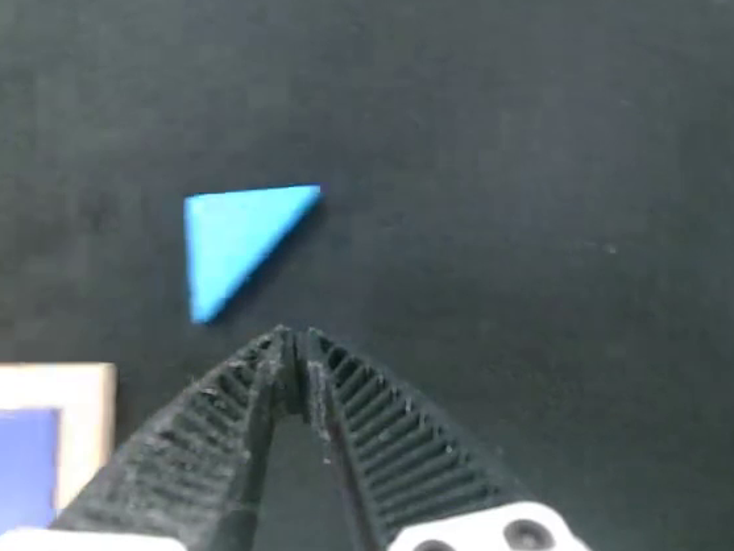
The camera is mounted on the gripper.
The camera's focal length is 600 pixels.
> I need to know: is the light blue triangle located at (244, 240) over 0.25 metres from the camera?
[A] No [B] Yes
[A]
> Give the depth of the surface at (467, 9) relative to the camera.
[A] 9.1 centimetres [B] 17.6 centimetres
[B]
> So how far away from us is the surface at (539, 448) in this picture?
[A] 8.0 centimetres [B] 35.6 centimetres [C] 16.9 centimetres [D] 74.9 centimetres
[C]
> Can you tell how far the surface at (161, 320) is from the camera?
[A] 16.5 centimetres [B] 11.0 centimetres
[A]
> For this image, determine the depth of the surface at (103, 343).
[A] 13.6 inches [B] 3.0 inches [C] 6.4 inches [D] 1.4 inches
[C]
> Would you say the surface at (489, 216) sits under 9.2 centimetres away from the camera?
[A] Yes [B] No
[B]
